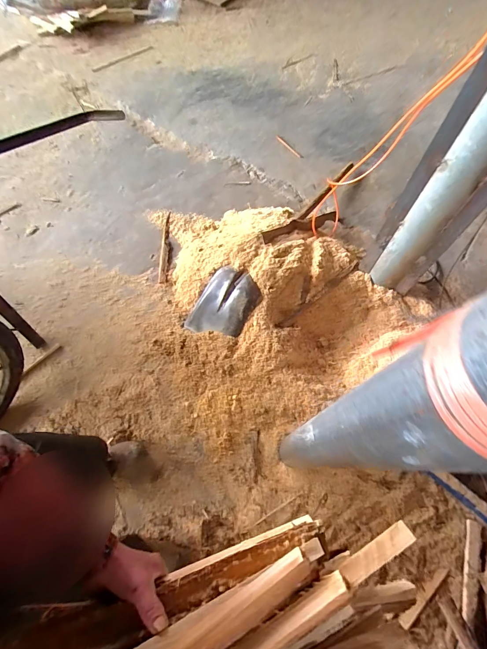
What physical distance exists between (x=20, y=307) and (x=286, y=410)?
1.30m

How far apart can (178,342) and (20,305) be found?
0.80 meters

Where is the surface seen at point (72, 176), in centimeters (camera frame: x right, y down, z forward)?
(-102.8, -89.1, 182.5)

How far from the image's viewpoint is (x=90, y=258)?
159.9 centimetres

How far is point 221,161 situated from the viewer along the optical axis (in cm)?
173.6

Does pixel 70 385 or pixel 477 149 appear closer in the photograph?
pixel 477 149

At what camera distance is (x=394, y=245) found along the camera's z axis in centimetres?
110.2

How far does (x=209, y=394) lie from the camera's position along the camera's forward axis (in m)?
1.22

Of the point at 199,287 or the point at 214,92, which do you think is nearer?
the point at 199,287

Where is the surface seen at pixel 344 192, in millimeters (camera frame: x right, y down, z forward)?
(518, -679, 1557)

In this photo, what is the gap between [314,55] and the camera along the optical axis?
2072 millimetres

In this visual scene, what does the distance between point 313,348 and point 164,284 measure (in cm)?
75.6

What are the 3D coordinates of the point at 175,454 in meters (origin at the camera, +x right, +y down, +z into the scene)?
(-0.255, 0.488, 1.139)

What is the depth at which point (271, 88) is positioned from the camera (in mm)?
1878

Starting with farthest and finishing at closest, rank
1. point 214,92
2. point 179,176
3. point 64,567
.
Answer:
point 214,92
point 179,176
point 64,567

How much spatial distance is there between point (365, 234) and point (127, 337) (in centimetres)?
124.2

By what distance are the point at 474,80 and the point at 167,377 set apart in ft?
4.16

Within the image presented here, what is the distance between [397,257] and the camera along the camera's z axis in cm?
113.5

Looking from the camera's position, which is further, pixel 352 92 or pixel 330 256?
pixel 352 92

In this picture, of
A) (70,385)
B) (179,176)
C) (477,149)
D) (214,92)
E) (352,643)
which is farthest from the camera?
(214,92)

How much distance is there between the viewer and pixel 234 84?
75.27 inches

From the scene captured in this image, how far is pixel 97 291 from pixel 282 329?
911 mm

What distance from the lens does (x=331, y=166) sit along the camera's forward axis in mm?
1651
